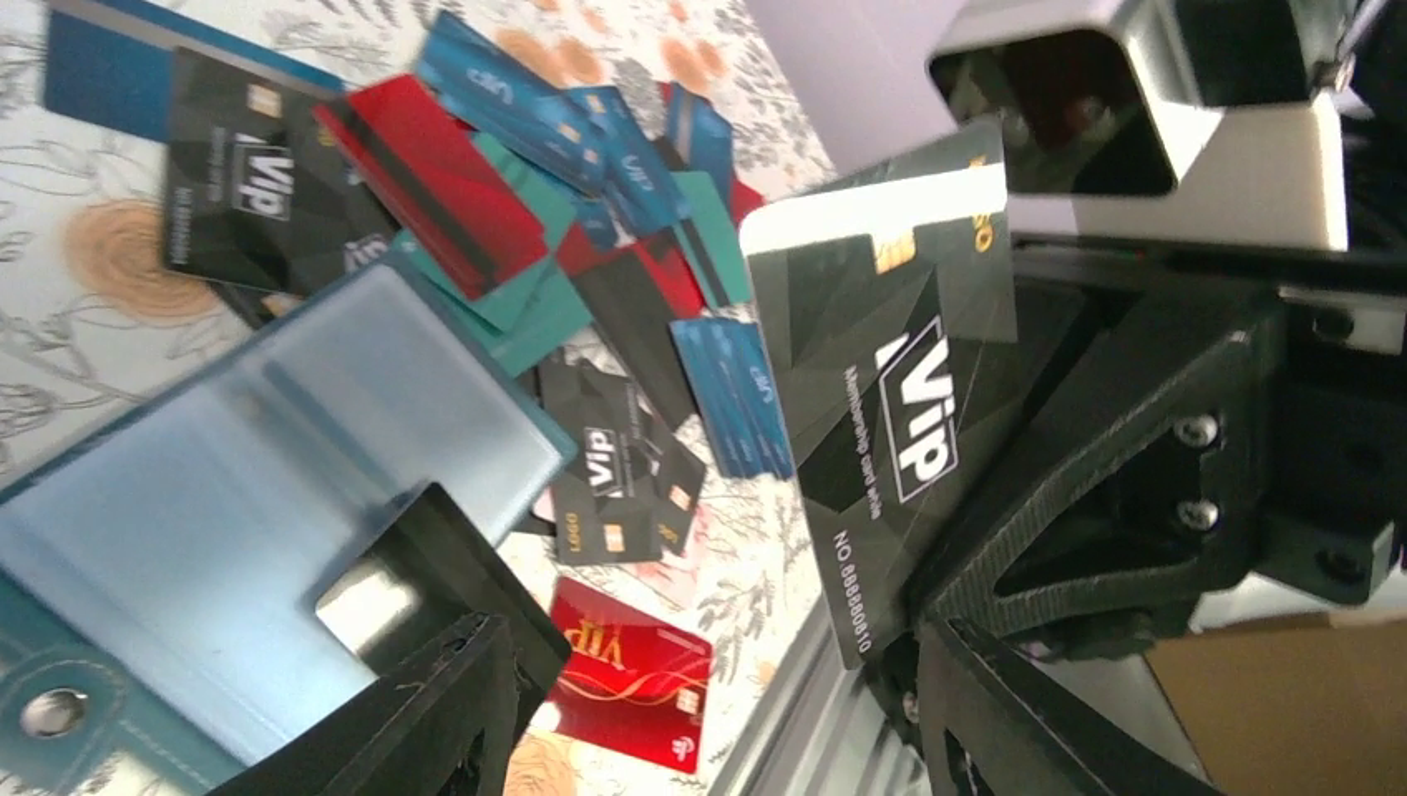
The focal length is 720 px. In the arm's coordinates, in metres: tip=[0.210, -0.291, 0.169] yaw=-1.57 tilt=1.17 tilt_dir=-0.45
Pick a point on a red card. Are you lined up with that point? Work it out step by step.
Red card: pixel (628, 695)
Going straight down, the gripper lands at: (291, 740)
Offset right in the image ≈ 0.116 m
Offset up in the image ≈ 0.025 m
Image right, in the arm's axes = (cos(yaw), sin(yaw)) = (cos(-1.57), sin(-1.57)) = (0.001, -1.000)
Image up, in the arm's axes = (-sin(yaw), cos(yaw)) = (1.000, 0.001)
Move = offset right * image right + offset up * image up = 0.116 * (0.001, -1.000) + 0.025 * (1.000, 0.001) = (0.025, -0.116) m
New position = tip + move = (0.210, -0.291) + (0.025, -0.116) = (0.235, -0.407) m
Distance to move = sqrt(0.025^2 + (-0.116)^2) = 0.119 m
Lined up (within 0.02 m)? 0.119 >= 0.02, so no
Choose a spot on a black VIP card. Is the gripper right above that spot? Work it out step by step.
Black VIP card: pixel (603, 488)
Going straight down, the gripper lands at: (291, 740)
Offset right in the image ≈ 0.094 m
Offset up in the image ≈ 0.103 m
Image right, in the arm's axes = (cos(yaw), sin(yaw)) = (cos(-1.57), sin(-1.57)) = (0.001, -1.000)
Image up, in the arm's axes = (-sin(yaw), cos(yaw)) = (1.000, 0.001)
Move = offset right * image right + offset up * image up = 0.094 * (0.001, -1.000) + 0.103 * (1.000, 0.001) = (0.103, -0.094) m
New position = tip + move = (0.210, -0.291) + (0.103, -0.094) = (0.313, -0.385) m
Distance to move = sqrt(0.103^2 + (-0.094)^2) = 0.139 m
Lined up (within 0.02 m)? 0.139 >= 0.02, so no
